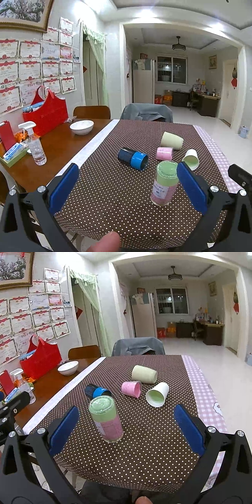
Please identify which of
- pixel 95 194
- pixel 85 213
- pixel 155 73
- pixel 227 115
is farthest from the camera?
pixel 155 73

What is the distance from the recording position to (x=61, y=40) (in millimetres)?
968

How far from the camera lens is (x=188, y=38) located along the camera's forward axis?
110.00 inches

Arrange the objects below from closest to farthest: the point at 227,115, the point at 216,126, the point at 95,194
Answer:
the point at 95,194 < the point at 216,126 < the point at 227,115

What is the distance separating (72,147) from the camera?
613 millimetres

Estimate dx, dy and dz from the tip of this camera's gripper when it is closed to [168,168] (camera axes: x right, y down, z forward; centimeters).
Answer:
(10.3, 6.6, 14.0)

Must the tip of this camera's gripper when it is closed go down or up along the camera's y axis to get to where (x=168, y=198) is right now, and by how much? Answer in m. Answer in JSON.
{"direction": "down", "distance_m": 0.164}

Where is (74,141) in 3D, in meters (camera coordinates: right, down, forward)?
(-0.311, 0.093, 0.671)

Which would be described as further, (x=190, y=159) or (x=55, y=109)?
(x=55, y=109)

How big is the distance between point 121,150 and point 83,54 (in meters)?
2.463

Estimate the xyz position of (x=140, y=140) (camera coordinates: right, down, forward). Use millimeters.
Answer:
(83, 80, 670)

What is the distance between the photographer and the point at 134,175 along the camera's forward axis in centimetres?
42.2

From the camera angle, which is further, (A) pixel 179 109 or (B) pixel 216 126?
(A) pixel 179 109

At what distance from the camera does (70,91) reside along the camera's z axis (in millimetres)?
1360

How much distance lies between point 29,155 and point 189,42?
16.555 ft

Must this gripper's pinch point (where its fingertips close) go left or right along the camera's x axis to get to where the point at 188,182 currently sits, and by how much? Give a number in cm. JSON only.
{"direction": "right", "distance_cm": 5.1}

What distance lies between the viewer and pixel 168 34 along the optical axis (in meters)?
2.843

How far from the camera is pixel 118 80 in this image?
2.425m

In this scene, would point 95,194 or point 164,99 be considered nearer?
point 95,194

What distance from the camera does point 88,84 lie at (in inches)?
93.91

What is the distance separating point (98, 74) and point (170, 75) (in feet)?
11.597

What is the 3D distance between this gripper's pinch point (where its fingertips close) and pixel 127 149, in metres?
0.350

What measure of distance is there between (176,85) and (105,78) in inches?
139.27

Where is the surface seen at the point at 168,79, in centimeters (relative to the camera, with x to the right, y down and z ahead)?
(185.2, -202.3, 467.0)

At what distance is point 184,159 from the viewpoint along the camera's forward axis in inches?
17.03

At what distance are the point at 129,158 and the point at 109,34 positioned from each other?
2722mm

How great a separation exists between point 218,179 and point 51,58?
1578 millimetres
